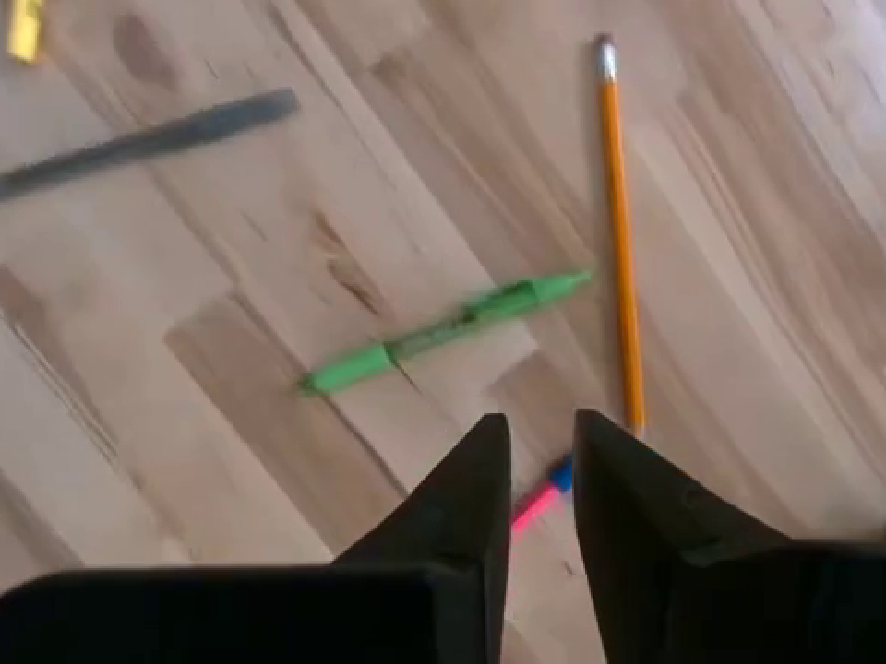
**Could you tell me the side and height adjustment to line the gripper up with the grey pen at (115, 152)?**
165 mm to the left / 39 mm up.

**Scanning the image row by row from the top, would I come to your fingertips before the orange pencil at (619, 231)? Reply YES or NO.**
NO.

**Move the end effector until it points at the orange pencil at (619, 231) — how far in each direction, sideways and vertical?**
53 mm to the right / 3 mm up.

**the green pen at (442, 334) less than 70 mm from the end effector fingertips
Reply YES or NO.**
NO.

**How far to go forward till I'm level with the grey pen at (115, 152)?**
165 mm.

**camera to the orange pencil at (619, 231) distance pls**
273 mm.

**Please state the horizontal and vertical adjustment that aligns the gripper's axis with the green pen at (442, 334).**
28 mm to the left / 40 mm down.

